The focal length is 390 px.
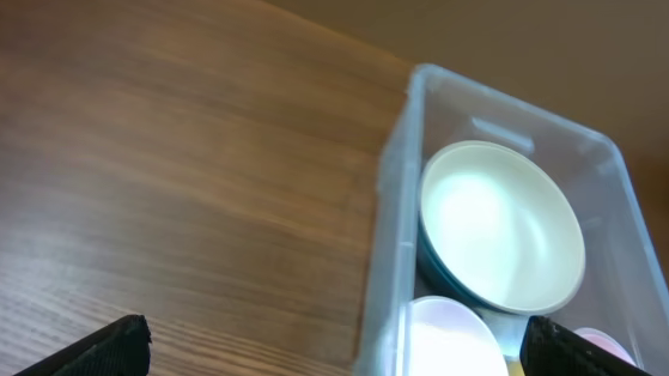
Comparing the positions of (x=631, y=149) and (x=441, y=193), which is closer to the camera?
(x=441, y=193)

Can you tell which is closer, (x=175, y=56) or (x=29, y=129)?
(x=29, y=129)

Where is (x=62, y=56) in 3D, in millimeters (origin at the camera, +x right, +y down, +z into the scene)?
(-318, -153, 457)

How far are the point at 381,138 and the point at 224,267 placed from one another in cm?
27.8

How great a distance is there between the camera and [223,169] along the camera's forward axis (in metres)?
0.440

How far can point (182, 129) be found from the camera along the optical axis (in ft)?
1.482

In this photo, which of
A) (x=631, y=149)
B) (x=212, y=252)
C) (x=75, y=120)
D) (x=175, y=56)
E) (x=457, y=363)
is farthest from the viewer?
(x=631, y=149)

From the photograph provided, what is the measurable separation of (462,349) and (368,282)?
11.5 cm

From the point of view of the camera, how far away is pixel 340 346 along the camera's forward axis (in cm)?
37.3

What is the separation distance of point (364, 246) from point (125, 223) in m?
0.248

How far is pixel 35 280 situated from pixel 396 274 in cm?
30.3

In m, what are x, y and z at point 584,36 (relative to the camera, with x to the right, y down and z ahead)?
(0.372, -0.225, 0.573)

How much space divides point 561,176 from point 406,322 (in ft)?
1.199

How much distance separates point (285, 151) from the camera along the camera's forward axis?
1.575 feet

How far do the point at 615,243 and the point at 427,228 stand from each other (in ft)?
0.712

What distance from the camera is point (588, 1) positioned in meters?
0.534

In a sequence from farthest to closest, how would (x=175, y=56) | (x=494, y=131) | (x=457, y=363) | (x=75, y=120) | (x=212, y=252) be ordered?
(x=175, y=56) > (x=494, y=131) > (x=75, y=120) > (x=212, y=252) > (x=457, y=363)

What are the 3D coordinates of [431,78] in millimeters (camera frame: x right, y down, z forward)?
(107, -121, 430)

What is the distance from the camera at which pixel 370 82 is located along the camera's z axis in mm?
599

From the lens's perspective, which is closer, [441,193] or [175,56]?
[441,193]

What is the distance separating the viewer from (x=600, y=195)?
0.459 meters

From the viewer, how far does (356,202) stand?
470mm

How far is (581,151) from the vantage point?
0.475 meters
